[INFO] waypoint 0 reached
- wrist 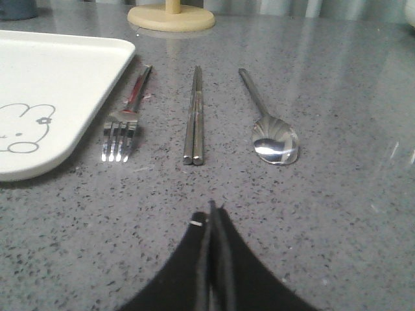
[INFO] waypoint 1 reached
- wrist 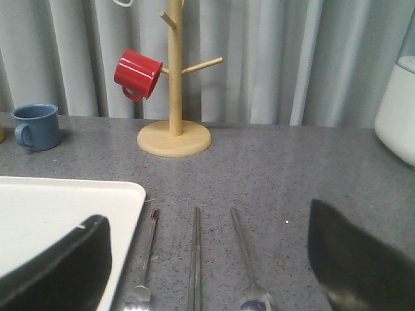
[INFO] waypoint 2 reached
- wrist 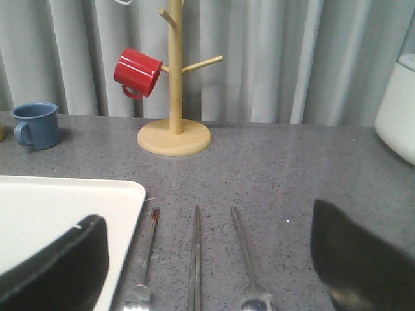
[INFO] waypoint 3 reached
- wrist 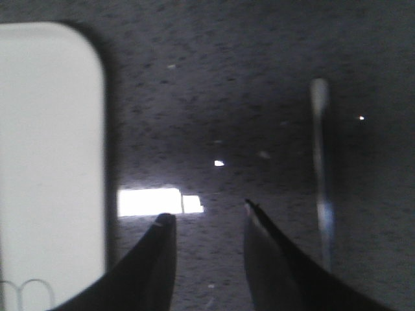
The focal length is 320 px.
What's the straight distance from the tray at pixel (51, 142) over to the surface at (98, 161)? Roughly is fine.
About 3 cm
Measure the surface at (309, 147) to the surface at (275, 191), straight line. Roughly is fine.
About 3 cm
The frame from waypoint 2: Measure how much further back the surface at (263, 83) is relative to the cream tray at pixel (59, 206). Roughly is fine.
About 23 cm
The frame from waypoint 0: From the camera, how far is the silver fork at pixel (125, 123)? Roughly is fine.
About 24 cm
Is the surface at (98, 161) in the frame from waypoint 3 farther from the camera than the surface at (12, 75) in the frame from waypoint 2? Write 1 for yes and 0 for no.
0
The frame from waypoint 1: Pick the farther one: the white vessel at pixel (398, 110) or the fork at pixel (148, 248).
The white vessel
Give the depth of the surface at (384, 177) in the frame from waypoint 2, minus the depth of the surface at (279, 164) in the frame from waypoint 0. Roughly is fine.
31 cm
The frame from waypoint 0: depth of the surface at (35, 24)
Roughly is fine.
About 48 cm
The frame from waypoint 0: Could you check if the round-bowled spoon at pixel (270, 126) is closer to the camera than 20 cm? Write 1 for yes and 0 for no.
0
